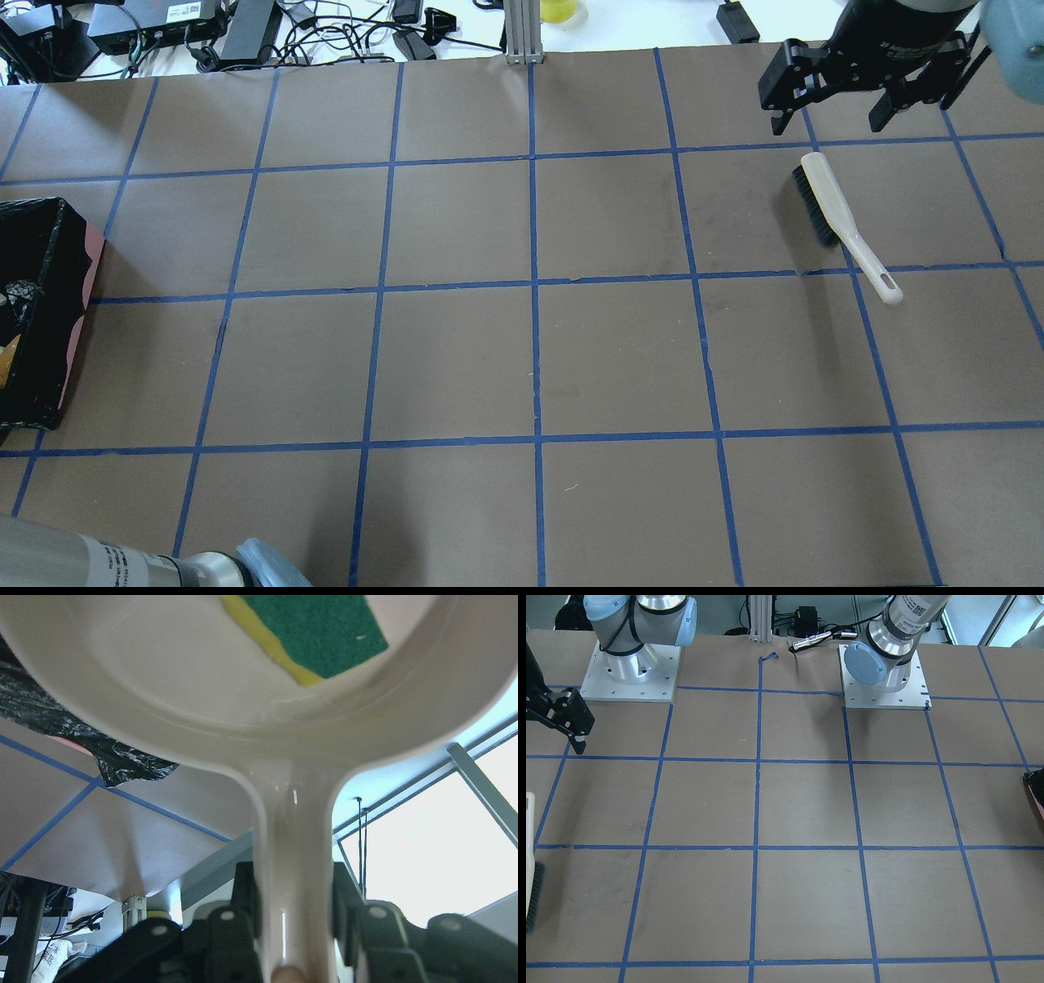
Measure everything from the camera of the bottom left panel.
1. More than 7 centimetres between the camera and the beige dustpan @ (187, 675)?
Yes.
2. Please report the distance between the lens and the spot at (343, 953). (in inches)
4.7 inches.
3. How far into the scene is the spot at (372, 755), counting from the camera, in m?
0.150 metres.
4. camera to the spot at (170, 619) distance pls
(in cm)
17.8 centimetres.
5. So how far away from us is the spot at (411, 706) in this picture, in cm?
17.3 centimetres.
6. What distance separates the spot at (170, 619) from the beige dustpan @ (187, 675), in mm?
27 millimetres.
